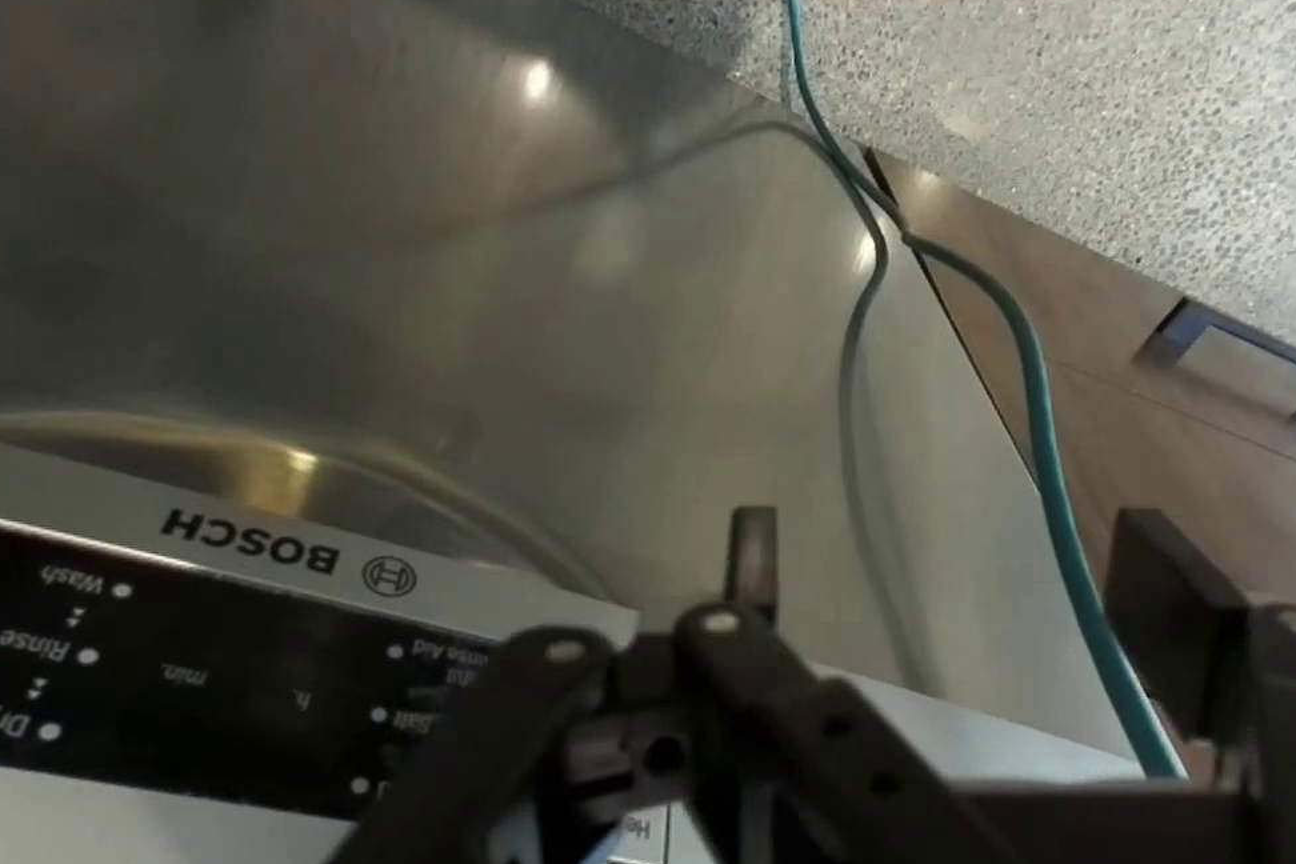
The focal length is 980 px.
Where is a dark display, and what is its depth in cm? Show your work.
Position in the image: (112, 668)
Opposite edges: (157, 788), (203, 575)
Apparent size = √((203 − 157)² + (788 − 575)²) = 218 px
Real size ≈ 4.4 cm
Distance from the camera = focal length × real size / apparent size = 980 × 4.4 / 218 = 19.8 cm
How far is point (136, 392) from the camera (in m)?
0.253
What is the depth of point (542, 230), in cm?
43.9
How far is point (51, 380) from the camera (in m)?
0.243
